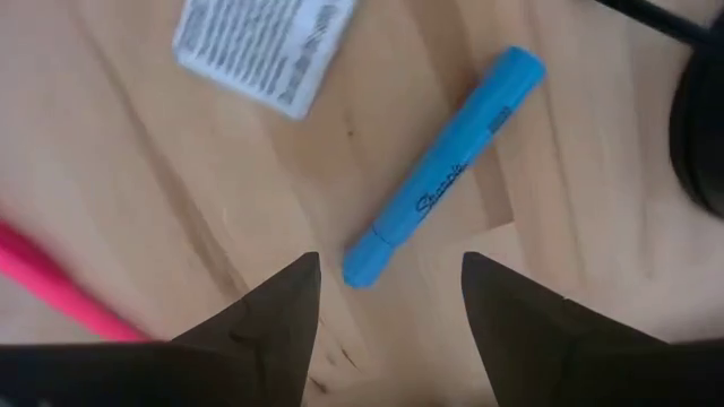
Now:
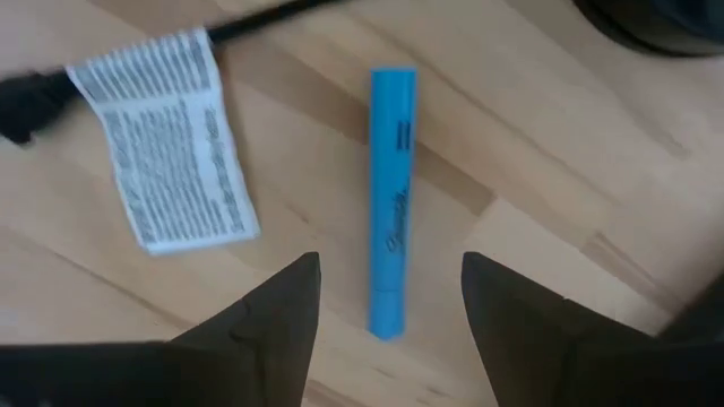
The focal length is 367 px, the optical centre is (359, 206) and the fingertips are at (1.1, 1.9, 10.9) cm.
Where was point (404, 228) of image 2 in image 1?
[437, 198]
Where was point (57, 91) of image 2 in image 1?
out of view
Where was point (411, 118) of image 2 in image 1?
[514, 109]
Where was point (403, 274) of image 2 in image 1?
[407, 235]
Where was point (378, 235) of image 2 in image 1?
[412, 188]
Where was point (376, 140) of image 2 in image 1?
[471, 110]
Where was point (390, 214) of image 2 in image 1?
[440, 179]
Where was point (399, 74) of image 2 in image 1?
[532, 64]
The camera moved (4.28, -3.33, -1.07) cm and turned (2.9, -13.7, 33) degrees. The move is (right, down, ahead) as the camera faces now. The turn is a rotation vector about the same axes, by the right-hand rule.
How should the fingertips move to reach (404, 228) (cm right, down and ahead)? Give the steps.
Same point in image 1: (437, 198)
Lens distortion: small
With the camera's turn undone = (437, 198) rotated by (-2.9, 13.7, -33) degrees = (517, 145)
Shift in x = 517 - 404 = 113 px
Pixels from centre = 517 - 359 = 158 px
Depth = (focal length * move right - pixels from centre * move ahead) / shift = (367 * 4.28 - 158 * (-1.07)) / 113 = (1570.76 - (-169.06)) / 113 = 1739.82 / 113 = 15.4 cm
Right of the camera = (x - centre x) * depth / focal length = (404 - 359) * 15.4 / 367 = 1.9 cm
Down from the camera = (y - centre y) * depth / focal length = (228 - 206) * 15.4 / 367 = 0.9 cm
From the fingertips = (right, down, depth) - fingertips = (1.9, 0.9, 15.4) - (1.1, 1.9, 10.9) = (0.8, -1.0, 4.5) cm
Between the fingers? no
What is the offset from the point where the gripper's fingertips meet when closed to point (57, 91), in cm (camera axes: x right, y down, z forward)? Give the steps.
Same point in image 1: out of view, so can't triangulate
Depth ~ 14.3 cm
Right of the camera ~ -11.9 cm
Down from the camera ~ -4.6 cm
From the fingertips = (right, down, depth) - fingertips = (-11.9, -4.6, 14.3) - (1.1, 1.9, 10.9) = (-13.0, -6.5, 3.4) cm
Between the fingers? no
